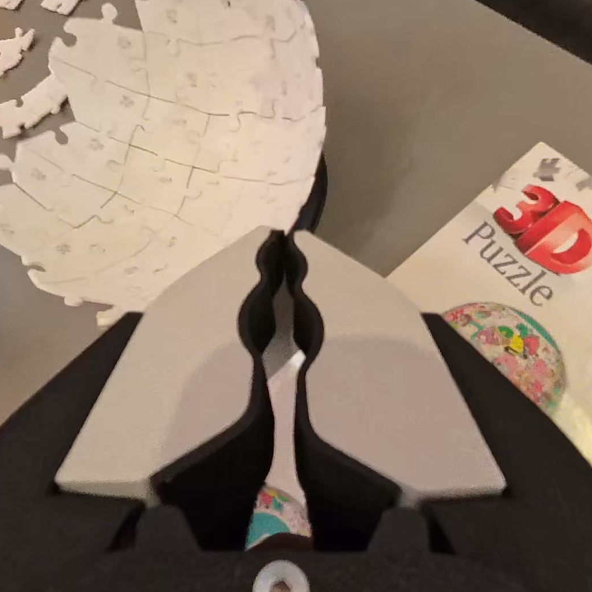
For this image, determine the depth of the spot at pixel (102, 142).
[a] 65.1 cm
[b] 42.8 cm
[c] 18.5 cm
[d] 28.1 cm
c
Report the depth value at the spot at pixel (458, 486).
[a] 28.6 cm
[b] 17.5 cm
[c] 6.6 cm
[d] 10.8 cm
c
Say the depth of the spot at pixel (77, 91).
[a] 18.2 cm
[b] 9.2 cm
a
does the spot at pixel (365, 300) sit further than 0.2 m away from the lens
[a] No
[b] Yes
a
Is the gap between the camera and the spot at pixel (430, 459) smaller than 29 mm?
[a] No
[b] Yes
a
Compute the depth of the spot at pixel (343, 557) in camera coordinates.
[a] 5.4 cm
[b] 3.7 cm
a
